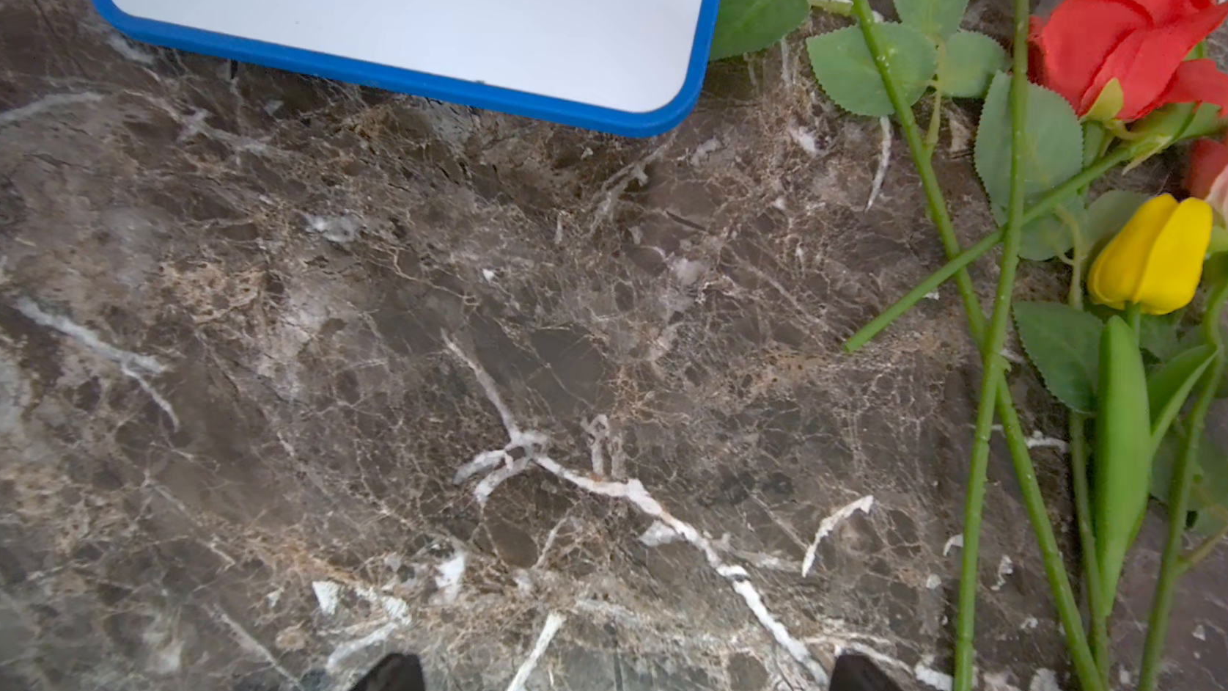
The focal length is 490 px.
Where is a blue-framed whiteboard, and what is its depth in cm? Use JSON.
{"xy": [574, 43], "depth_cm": 16.3}
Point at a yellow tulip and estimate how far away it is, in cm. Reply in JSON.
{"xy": [1146, 269], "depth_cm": 20.3}
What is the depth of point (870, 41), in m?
0.211
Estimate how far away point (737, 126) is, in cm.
21.0
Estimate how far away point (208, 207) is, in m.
0.170
